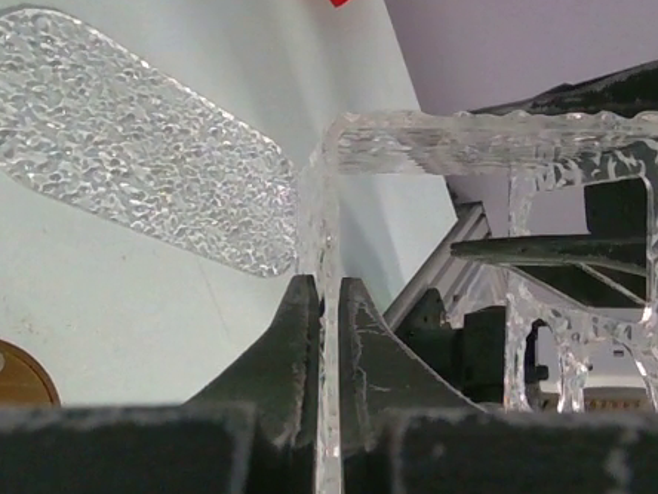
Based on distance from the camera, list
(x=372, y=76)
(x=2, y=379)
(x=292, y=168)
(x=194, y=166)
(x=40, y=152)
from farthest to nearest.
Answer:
(x=372, y=76)
(x=292, y=168)
(x=194, y=166)
(x=40, y=152)
(x=2, y=379)

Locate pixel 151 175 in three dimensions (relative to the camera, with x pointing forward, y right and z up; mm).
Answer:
(436, -121, 49)

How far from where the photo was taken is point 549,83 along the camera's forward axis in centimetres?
79.0

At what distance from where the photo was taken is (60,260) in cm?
37.5

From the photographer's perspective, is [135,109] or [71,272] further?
[135,109]

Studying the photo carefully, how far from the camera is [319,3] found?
63.0 centimetres

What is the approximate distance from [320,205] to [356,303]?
0.024 metres

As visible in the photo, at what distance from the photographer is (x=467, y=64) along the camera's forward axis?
32.44 inches

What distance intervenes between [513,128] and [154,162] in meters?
0.342

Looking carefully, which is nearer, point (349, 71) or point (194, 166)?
point (194, 166)

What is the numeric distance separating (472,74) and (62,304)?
2.056 ft

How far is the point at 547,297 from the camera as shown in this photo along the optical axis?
8.68 inches

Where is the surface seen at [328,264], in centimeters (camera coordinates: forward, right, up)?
(13.0, 0.0, -0.3)

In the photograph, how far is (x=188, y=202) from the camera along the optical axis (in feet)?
1.508

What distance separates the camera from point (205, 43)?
49.2 centimetres

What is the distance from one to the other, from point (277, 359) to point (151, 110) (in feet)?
1.261

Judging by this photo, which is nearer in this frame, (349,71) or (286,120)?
(286,120)

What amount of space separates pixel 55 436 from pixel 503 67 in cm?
84.2

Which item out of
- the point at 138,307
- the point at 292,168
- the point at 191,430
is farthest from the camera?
the point at 292,168

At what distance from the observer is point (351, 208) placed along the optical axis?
63.7 cm

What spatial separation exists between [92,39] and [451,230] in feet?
1.732

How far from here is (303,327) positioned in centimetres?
10.7

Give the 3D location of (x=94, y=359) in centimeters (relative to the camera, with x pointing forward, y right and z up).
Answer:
(38.6, -13.9, -6.6)
